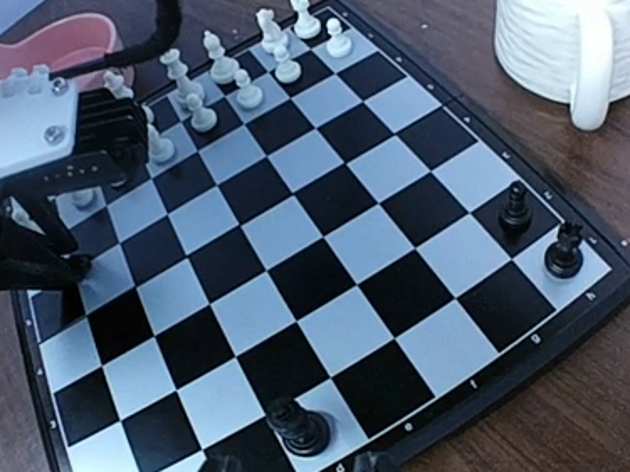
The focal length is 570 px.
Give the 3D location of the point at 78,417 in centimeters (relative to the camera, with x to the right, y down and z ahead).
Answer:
(-11.2, 9.0, 25.0)

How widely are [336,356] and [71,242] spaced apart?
157mm

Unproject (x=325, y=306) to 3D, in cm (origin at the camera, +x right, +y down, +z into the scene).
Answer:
(0.5, 3.2, 25.5)

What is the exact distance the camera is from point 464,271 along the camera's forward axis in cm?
24.8

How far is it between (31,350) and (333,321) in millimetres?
164

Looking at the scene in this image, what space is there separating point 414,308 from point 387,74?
149mm

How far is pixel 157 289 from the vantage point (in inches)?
11.00

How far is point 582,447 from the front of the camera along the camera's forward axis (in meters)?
0.21

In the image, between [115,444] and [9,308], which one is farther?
[9,308]

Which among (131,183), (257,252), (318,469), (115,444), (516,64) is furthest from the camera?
(131,183)

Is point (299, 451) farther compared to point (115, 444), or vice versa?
point (115, 444)

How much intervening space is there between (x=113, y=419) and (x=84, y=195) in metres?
0.14

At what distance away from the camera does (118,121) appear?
0.20 m

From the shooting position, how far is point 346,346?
242mm

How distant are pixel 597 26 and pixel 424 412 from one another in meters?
0.19

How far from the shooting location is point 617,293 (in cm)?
22.4

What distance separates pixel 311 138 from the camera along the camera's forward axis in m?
0.31

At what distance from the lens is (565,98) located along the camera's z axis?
0.965 feet

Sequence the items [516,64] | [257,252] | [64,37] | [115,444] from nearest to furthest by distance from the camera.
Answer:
1. [115,444]
2. [257,252]
3. [516,64]
4. [64,37]

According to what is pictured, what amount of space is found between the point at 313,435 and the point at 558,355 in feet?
0.34

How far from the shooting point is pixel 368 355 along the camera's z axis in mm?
238

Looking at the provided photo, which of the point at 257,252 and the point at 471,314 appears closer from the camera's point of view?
the point at 471,314

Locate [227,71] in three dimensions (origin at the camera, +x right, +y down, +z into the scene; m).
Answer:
(-0.055, -0.104, 0.348)
